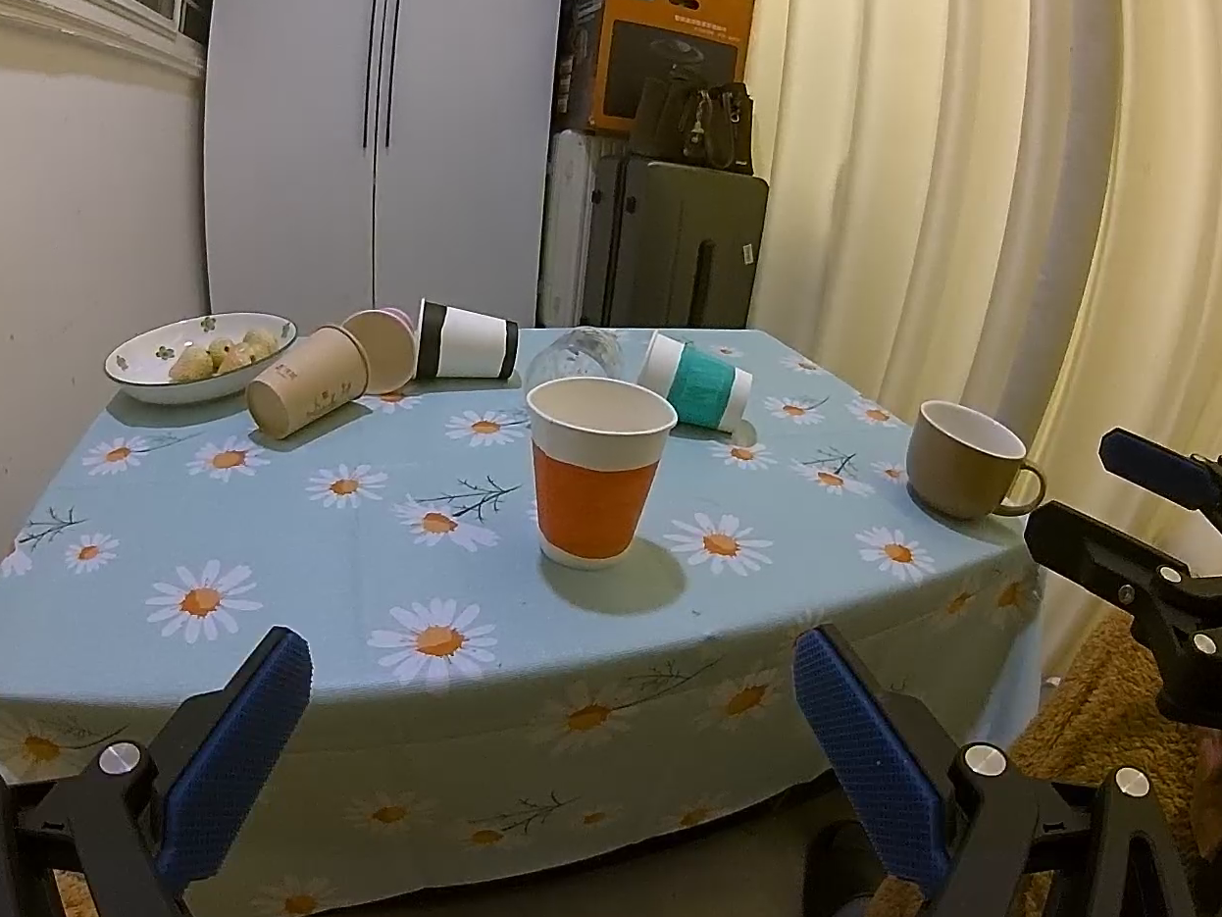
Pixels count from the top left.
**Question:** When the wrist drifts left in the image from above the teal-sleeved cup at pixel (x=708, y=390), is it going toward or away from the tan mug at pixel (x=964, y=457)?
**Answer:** Away from.

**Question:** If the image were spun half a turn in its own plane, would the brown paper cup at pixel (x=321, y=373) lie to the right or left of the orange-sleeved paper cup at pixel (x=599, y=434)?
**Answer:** Right.

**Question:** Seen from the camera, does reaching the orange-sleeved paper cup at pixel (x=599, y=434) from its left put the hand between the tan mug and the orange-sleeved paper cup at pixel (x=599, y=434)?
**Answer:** No.

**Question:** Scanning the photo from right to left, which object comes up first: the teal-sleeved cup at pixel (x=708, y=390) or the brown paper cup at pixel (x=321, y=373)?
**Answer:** The teal-sleeved cup.

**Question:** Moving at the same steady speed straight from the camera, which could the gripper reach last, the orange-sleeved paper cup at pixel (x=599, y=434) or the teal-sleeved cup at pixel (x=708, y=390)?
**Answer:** The teal-sleeved cup.

